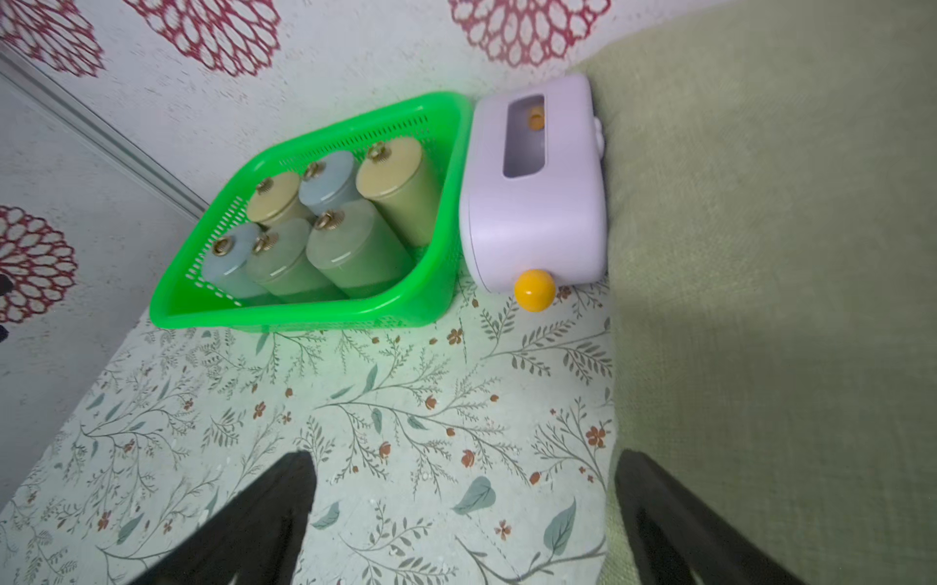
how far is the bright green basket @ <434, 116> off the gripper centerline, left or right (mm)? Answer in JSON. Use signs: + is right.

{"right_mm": -38}

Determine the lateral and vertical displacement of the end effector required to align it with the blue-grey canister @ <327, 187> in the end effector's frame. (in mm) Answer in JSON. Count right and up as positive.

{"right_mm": -160, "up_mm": 15}

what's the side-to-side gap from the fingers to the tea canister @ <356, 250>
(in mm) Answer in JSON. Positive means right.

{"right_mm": -102}

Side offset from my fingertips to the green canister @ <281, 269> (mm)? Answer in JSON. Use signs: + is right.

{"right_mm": -189}

